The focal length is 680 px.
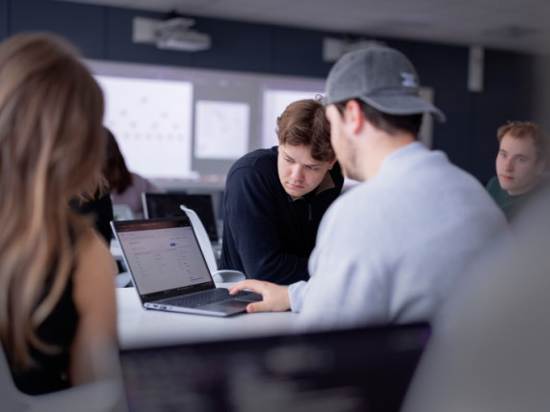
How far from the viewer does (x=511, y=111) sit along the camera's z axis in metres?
10.5

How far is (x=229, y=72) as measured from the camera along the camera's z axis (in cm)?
858

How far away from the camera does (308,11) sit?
7.94 metres

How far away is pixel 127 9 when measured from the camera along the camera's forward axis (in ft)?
26.2

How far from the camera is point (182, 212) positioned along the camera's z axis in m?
4.05

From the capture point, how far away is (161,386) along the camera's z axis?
66 cm

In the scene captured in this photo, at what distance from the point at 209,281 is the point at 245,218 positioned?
281 mm

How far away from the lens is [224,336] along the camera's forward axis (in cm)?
62

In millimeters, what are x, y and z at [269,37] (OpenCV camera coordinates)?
(-74, -2182, 8746)

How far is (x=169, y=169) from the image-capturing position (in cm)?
847

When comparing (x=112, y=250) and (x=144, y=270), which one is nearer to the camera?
(x=144, y=270)

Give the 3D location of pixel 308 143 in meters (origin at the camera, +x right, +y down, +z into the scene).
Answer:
(0.12, -0.23, 2.48)

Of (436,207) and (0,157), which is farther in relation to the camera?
(436,207)

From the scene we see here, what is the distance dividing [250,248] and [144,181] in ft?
8.24

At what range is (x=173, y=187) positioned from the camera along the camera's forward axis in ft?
27.1

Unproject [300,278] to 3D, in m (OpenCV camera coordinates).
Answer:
(0.09, 0.26, 2.42)

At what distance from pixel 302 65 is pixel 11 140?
8.14m

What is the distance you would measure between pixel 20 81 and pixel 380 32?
28.0 ft

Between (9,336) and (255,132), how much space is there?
7.85 m

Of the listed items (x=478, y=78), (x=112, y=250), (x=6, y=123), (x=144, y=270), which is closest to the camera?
(x=6, y=123)

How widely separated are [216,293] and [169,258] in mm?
195

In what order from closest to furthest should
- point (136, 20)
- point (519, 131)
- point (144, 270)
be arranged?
point (144, 270) → point (519, 131) → point (136, 20)

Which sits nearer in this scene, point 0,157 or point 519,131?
point 0,157
